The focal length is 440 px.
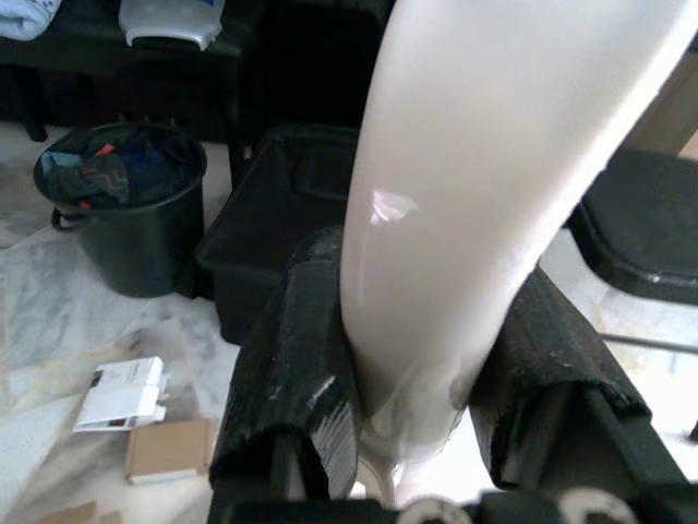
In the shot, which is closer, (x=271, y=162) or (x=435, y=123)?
(x=435, y=123)

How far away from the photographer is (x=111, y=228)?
0.768 m

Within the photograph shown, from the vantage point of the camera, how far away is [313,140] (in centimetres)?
101.6

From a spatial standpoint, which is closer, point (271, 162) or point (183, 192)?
point (183, 192)

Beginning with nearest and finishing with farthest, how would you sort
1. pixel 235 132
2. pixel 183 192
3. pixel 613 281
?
1. pixel 613 281
2. pixel 183 192
3. pixel 235 132

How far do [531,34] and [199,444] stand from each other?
782mm

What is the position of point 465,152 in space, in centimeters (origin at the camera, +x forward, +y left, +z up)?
(6.8, -1.8, 1.6)

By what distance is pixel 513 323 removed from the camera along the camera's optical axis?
61 millimetres

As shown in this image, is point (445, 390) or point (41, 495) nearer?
point (445, 390)

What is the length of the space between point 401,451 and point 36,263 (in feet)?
3.704

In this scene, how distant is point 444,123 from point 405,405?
4.3cm

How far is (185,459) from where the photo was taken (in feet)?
2.282

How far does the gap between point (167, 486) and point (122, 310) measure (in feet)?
1.227

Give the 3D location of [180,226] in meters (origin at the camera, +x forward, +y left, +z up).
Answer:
(0.833, 0.321, 0.052)

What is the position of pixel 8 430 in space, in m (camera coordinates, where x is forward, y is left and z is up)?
(0.738, 0.574, -0.296)

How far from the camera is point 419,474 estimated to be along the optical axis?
0.084m

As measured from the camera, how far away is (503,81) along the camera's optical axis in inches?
2.50

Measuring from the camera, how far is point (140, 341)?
869 mm

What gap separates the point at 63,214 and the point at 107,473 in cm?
44.8

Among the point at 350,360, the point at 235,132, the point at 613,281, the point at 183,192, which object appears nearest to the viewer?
the point at 350,360

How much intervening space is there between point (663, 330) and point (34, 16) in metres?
1.424

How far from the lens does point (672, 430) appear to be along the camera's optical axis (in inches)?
34.32

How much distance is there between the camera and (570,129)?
63 mm
